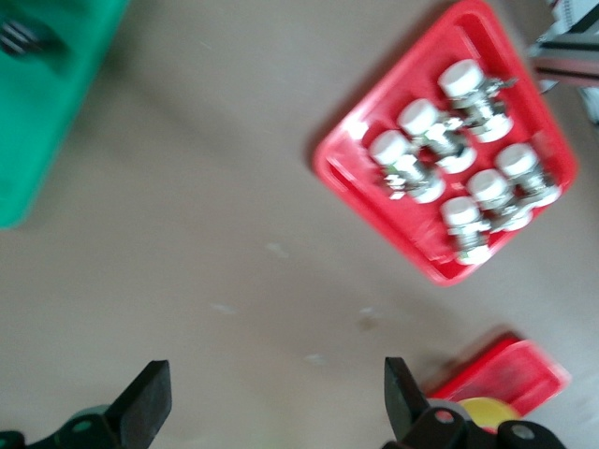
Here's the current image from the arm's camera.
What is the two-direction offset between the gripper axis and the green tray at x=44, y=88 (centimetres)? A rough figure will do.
25 cm left and 19 cm up
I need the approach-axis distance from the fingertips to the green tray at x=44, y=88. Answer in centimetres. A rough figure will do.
~21 cm
